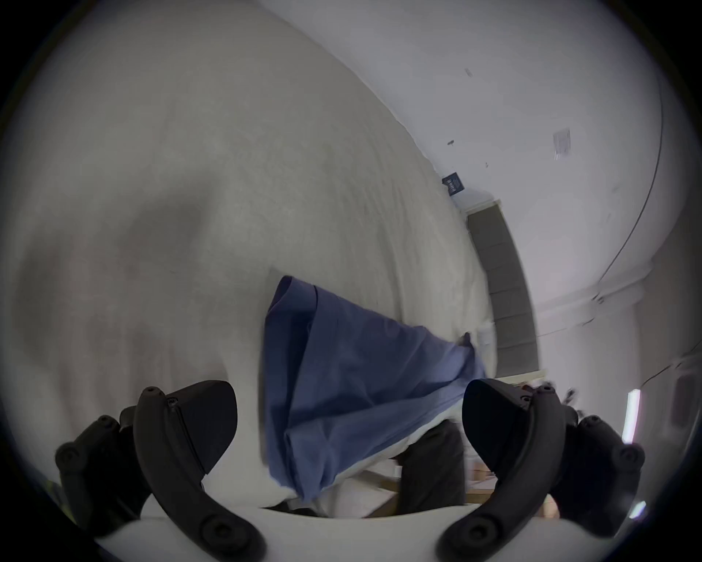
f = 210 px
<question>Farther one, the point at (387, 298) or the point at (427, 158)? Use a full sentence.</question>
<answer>Of the point at (387, 298) and the point at (427, 158), the camera is farther from the point at (427, 158).</answer>
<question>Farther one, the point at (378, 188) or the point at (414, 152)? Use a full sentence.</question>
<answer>Of the point at (378, 188) and the point at (414, 152), the camera is farther from the point at (414, 152).</answer>
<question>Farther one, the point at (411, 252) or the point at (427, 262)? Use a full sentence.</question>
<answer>Of the point at (411, 252) and the point at (427, 262), the camera is farther from the point at (427, 262).</answer>
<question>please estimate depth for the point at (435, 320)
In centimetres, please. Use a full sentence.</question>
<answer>In this image, the depth of the point at (435, 320) is roughly 36.4 cm.</answer>
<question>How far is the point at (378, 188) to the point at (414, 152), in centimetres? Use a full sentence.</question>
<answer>Taking depth into account, the point at (378, 188) and the point at (414, 152) are 52.3 cm apart.</answer>
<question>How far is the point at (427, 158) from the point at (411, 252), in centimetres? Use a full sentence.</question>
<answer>Taking depth into account, the point at (427, 158) and the point at (411, 252) are 102.5 cm apart.</answer>
